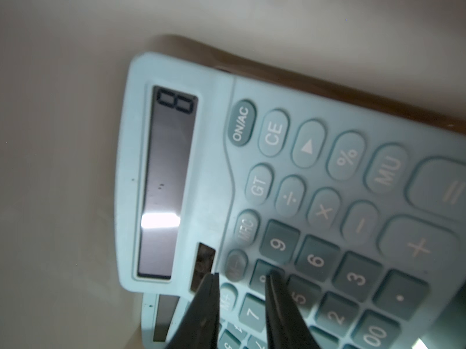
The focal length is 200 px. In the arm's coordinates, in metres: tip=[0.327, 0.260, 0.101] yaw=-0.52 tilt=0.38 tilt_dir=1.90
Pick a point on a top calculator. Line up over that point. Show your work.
Top calculator: at (324, 181)
Where the gripper would land: (248, 282)
Offset right in the picture ≈ 0.031 m
Offset up in the picture ≈ 0.050 m
Picture right, in the arm's axes = (cos(yaw), sin(yaw)) = (cos(-0.52), sin(-0.52)) = (0.868, -0.497)
Picture up, in the arm's axes = (-sin(yaw), cos(yaw)) = (0.497, 0.868)
Move = offset right × picture right + offset up × picture up = 0.031 × (0.868, -0.497) + 0.050 × (0.497, 0.868) = (0.052, 0.028) m
Goal = tip + move = (0.327, 0.260) + (0.052, 0.028) = (0.379, 0.288) m
Distance to move = √(0.052² + 0.028²) = 0.059 m
Lined up before moving (within 0.02 m)? 0.059 ≥ 0.02, so no
